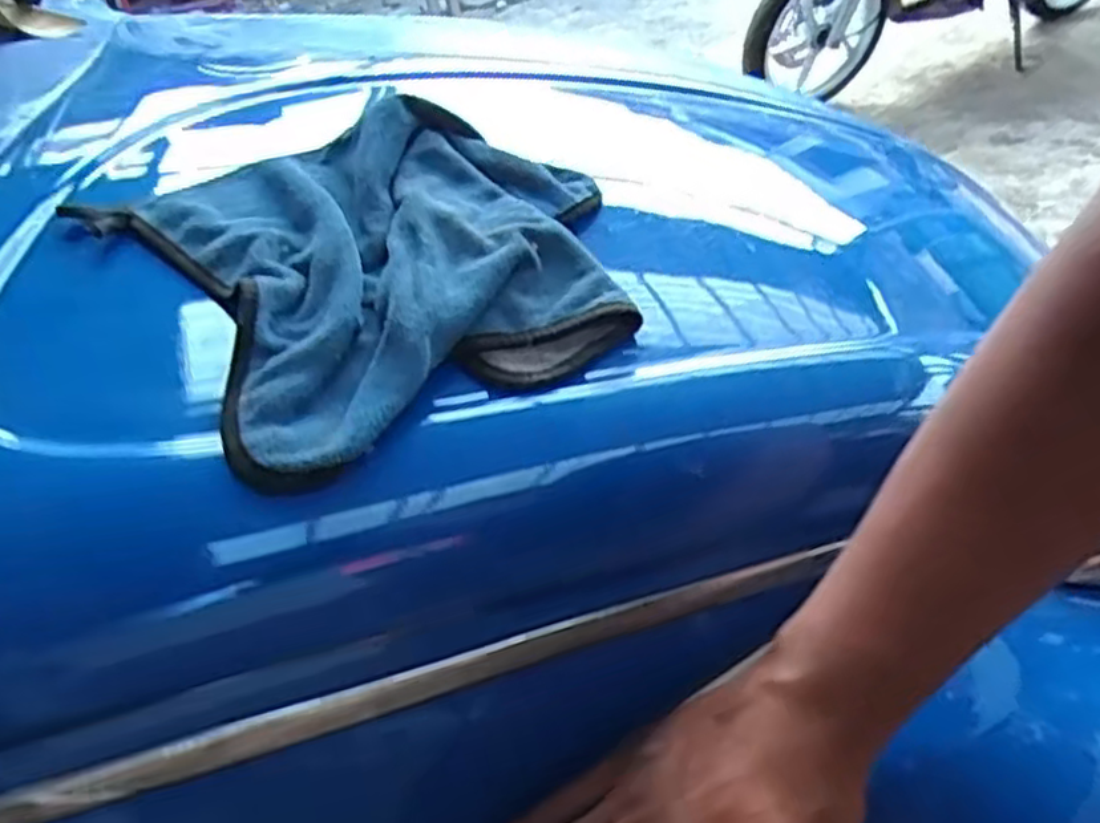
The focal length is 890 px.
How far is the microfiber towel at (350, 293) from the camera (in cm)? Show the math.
Endpoints: (60, 210), (641, 319)
Physical size ≈ 33.8 cm
Size in pixels = √((641 - 60)² + (319 - 210)²) = 591 px
Distance = focal length · physical size / size in pixels = 890 · 33.8 / 591 = 50.9 cm
